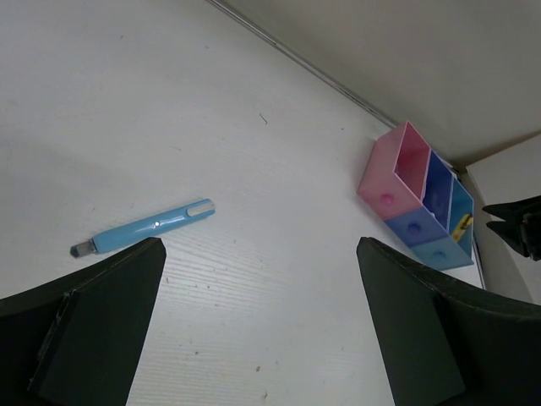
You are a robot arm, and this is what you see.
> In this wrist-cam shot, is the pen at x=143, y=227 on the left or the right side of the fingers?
Left, judging by the image.
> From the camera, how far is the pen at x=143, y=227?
It's 31.0 cm away.
